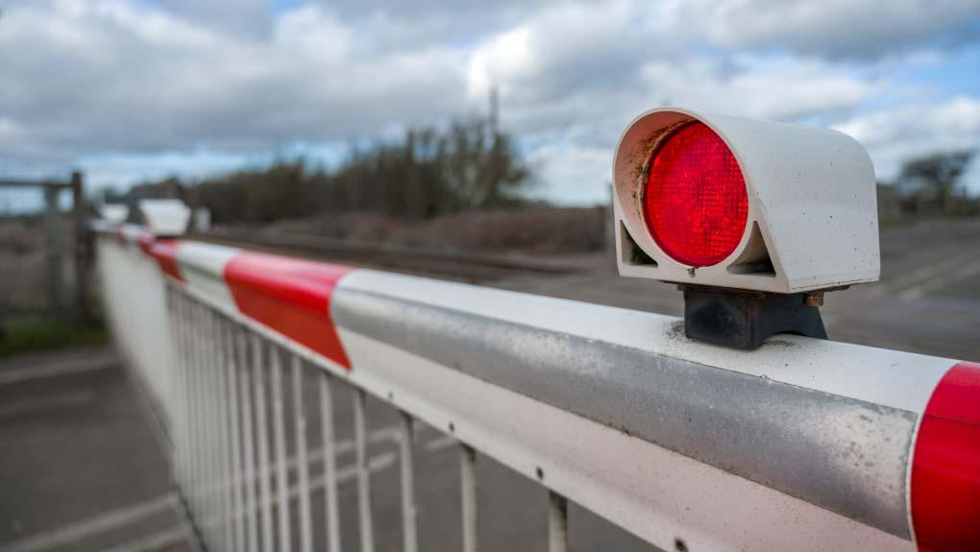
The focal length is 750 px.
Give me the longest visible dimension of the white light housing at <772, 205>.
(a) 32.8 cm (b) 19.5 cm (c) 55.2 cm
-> b
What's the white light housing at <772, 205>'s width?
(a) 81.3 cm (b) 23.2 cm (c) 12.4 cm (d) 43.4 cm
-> c
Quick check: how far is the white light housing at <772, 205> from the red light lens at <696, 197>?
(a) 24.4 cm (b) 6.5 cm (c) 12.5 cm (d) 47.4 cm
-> b
